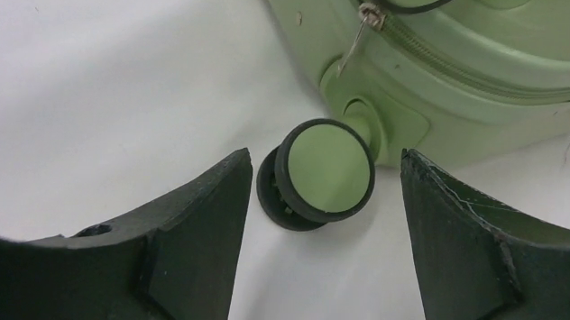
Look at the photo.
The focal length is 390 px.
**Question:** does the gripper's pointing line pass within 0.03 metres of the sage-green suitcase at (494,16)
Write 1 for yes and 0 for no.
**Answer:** 0

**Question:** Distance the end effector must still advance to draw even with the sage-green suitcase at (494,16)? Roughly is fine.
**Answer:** That'd be 5 centimetres.

